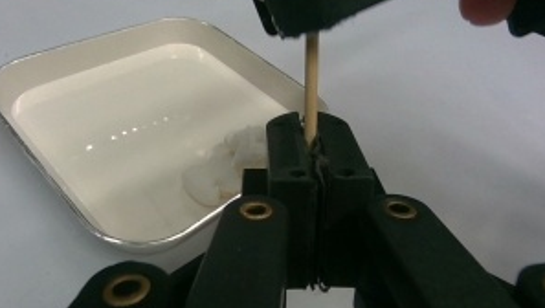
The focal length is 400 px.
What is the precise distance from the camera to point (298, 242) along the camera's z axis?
7.9 cm

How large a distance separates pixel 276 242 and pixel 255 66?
21.4 centimetres

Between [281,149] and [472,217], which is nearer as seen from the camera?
[281,149]

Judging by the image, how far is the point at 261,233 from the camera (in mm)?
66

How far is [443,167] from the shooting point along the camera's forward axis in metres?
0.251

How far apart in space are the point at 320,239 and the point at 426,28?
0.373 m

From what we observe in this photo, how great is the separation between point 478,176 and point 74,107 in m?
0.248

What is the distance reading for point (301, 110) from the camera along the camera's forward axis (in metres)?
0.251

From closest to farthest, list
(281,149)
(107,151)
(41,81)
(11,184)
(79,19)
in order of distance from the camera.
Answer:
(281,149)
(11,184)
(107,151)
(41,81)
(79,19)

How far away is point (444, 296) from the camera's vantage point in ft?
0.175

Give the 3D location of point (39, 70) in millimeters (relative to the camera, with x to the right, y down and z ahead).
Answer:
(-137, -49, 229)

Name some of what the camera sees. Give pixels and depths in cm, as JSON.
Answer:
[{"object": "tray", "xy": [61, 59], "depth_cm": 23.6}]

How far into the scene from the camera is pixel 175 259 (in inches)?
6.95

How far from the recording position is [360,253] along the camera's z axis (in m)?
0.079

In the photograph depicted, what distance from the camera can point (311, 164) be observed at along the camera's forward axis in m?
0.086

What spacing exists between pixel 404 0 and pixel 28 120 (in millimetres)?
386

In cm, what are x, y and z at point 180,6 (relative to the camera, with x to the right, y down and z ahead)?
(-7.9, -12.7, 33.4)

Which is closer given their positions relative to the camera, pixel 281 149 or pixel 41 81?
pixel 281 149
